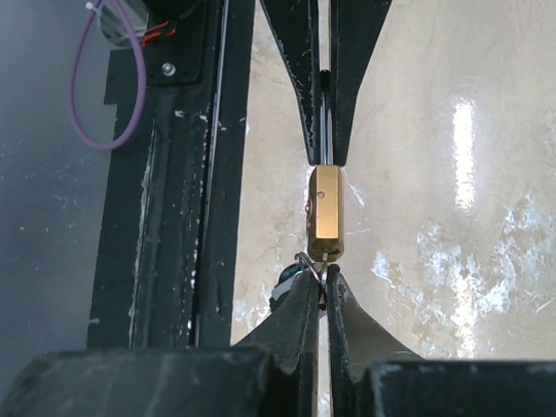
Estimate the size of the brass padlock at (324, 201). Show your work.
Actual size ~ 3.2 cm
Opposite edges: (323, 165), (326, 260)
Size in pixels = sqrt((326 - 323)**2 + (260 - 165)**2) = 95 px
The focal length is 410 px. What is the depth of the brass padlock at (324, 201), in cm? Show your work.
Distance from the camera = focal length * actual size / size in pixels = 410 * 3.2 / 95 = 13.8 cm
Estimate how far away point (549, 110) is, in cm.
35.9
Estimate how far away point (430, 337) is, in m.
0.35
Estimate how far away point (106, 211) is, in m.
0.42
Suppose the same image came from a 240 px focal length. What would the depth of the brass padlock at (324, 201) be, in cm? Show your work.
Distance from the camera = focal length * actual size / size in pixels = 240 * 3.2 / 95 = 8.1 cm
